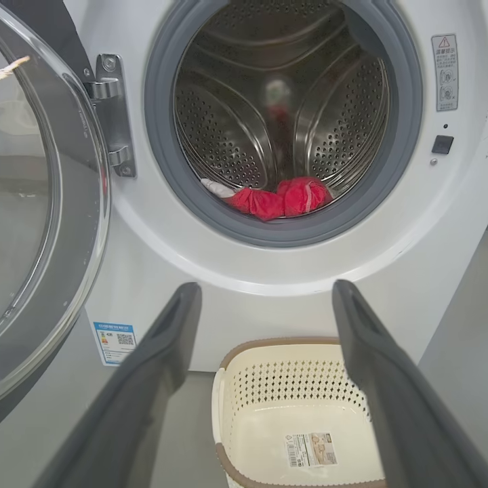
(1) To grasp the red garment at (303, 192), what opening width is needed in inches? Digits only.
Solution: 2.8
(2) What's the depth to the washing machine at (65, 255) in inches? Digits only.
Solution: 11.7
